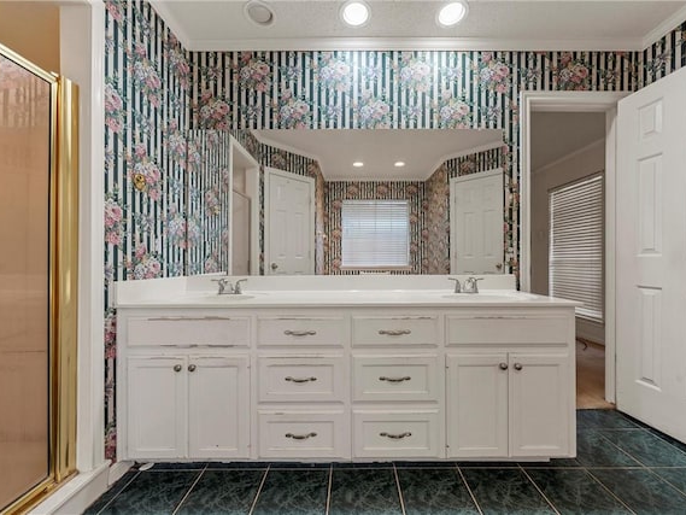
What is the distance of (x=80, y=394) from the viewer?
1587 mm

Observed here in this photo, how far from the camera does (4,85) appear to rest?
4.41ft

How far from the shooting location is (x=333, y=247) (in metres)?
2.26

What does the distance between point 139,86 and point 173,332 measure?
1.23 metres

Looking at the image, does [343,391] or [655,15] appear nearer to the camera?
[343,391]

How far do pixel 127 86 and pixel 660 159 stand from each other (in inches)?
112

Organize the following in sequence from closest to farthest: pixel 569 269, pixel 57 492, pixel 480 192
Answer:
pixel 57 492, pixel 480 192, pixel 569 269

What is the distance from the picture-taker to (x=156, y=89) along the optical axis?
1.98m

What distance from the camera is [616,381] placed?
2.35m

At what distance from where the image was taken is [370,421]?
1650mm

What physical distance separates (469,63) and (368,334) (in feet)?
6.01

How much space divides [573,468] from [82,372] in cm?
228

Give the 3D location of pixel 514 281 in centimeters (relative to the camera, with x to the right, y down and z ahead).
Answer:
(106, 15, 223)

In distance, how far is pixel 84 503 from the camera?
60.0 inches

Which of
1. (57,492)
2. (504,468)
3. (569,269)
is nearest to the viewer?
(57,492)

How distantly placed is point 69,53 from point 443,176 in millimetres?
1907

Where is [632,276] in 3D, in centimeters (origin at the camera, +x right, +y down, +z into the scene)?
(178, 12, 220)

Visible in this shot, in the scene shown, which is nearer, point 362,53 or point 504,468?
point 504,468

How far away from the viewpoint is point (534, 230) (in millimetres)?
5529

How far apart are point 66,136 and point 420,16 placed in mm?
1896

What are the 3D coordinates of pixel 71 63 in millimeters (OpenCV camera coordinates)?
(-1149, -824, 1584)

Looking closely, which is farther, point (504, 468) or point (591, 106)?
point (591, 106)

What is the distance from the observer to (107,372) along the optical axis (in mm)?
1672
